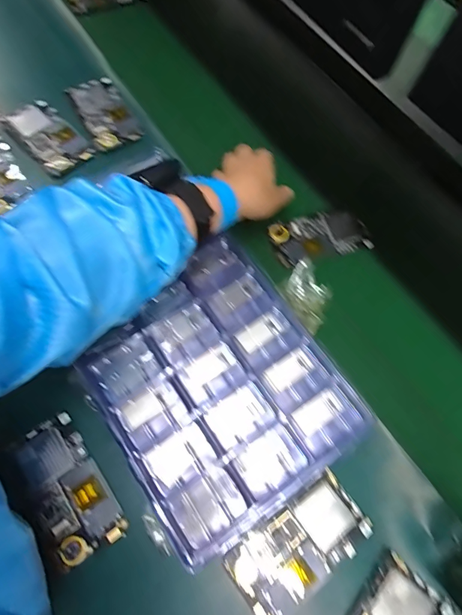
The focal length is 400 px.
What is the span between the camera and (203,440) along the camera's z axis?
35.7 centimetres

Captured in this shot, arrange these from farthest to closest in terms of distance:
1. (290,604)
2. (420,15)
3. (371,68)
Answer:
1. (371,68)
2. (420,15)
3. (290,604)

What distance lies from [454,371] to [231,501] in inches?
12.27

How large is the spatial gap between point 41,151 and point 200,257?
273mm

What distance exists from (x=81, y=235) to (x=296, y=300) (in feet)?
0.753

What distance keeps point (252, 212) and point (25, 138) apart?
33.2 centimetres

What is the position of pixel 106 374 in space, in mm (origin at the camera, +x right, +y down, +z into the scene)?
(-119, 64, 381)

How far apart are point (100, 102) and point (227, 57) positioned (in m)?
0.618

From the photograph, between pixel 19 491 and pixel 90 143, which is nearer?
pixel 19 491

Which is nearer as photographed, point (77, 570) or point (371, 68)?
point (77, 570)

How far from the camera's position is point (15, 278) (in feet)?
0.858

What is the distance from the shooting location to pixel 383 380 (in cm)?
51.3

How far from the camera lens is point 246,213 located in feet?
1.366

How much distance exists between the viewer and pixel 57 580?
1.084ft

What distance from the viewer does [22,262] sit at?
26.7 centimetres

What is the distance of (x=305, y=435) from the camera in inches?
14.33

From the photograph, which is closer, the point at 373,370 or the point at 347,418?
the point at 347,418

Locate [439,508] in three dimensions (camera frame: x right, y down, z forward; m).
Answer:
(0.189, 0.182, 0.361)

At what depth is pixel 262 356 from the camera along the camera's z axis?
0.391m

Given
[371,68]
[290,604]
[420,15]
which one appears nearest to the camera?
[290,604]

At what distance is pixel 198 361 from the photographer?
381 mm

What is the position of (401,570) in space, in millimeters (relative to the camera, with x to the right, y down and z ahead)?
(148, 228, 344)

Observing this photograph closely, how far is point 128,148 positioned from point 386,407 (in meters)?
0.479
